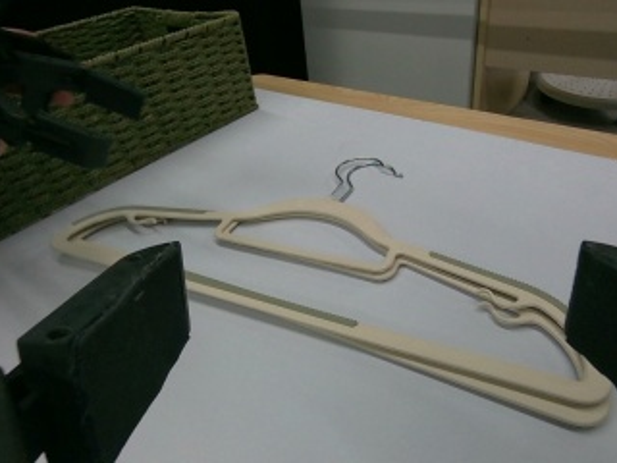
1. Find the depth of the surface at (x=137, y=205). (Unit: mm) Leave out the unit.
424
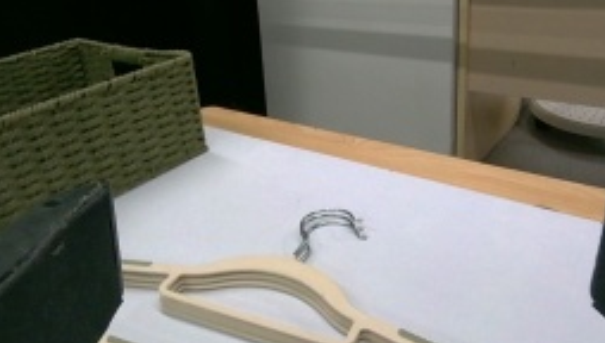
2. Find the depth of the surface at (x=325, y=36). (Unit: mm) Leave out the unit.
1731
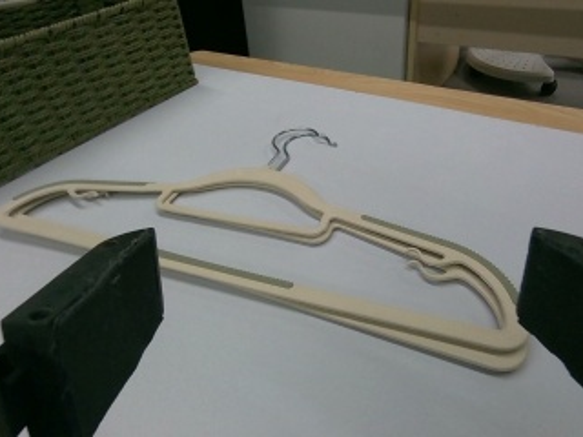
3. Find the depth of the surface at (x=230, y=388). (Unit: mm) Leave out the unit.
215
